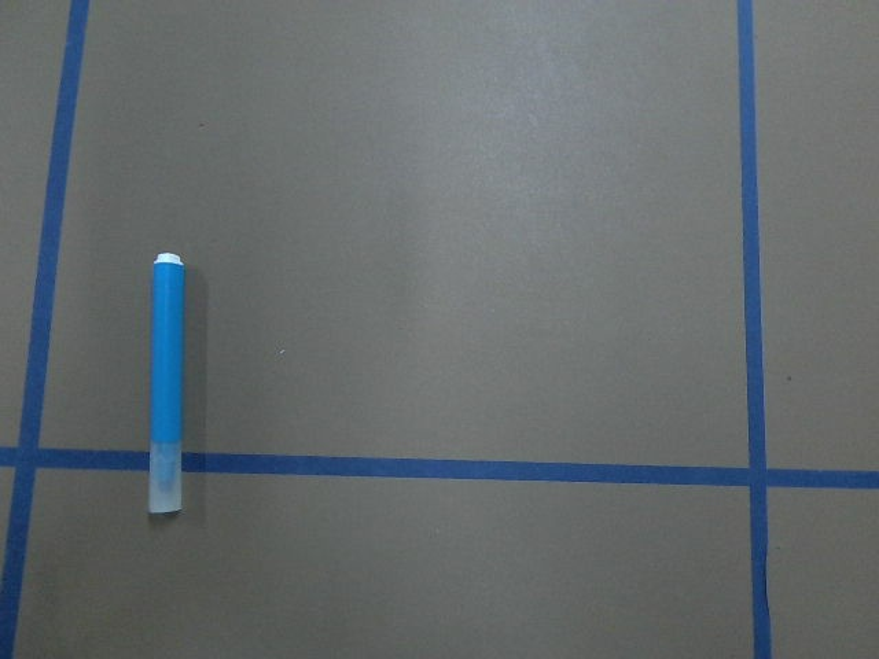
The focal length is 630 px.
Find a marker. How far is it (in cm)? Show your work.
Position in the image: (169, 273)
Opposite edges: (164, 513), (169, 253)
Span in the image = sqrt((169 - 164)^2 + (513 - 253)^2) = 260 px
Physical span ≈ 13.3 cm
Distance from the camera = focal length * physical span / span in the image = 630 * 13.3 / 260 = 32.2 cm
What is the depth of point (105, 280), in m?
0.34
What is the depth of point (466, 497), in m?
0.34
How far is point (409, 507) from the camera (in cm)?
33.7
